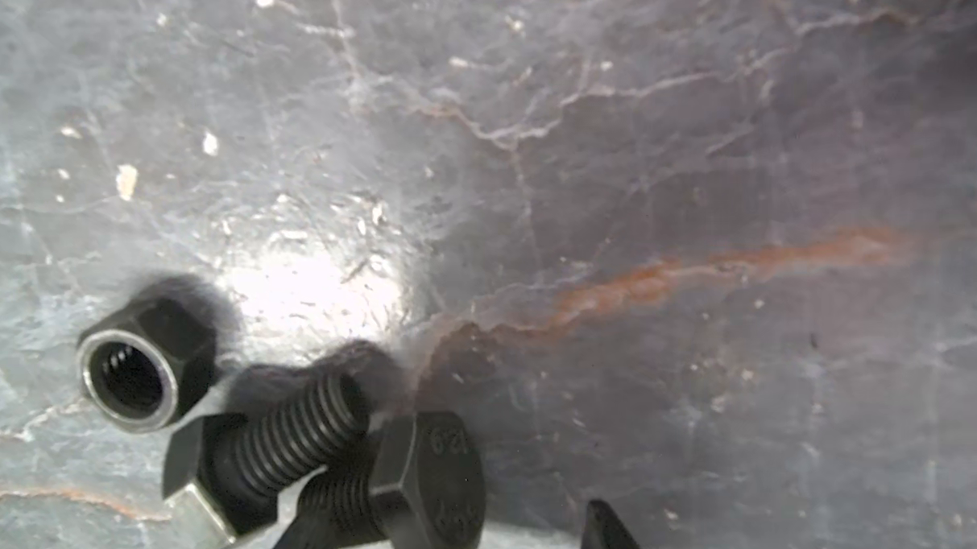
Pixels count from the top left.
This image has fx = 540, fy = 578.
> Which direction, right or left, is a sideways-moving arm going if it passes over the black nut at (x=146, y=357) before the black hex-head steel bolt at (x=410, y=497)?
right
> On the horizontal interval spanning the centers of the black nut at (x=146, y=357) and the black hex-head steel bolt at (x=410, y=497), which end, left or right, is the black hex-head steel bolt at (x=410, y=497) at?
right
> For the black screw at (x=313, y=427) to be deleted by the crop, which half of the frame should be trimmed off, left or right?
left
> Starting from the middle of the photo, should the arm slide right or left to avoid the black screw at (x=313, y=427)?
right
